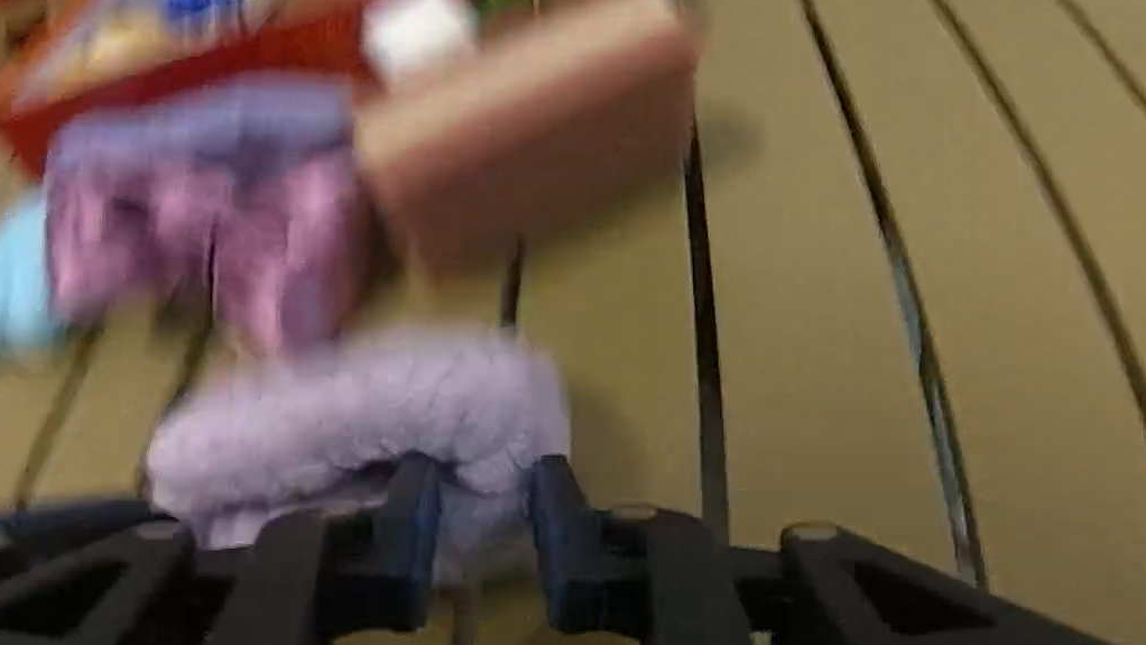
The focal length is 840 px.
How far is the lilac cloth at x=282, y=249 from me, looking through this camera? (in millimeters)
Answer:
Approximately 250 mm.
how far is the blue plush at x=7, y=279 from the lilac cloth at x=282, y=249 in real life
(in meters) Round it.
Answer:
About 0.14 m.
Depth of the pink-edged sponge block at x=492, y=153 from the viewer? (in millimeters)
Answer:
The depth is 215 mm.
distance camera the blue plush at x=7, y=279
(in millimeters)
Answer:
That's 302 mm.
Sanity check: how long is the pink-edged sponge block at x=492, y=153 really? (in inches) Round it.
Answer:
I make the pink-edged sponge block at x=492, y=153 about 4 in.
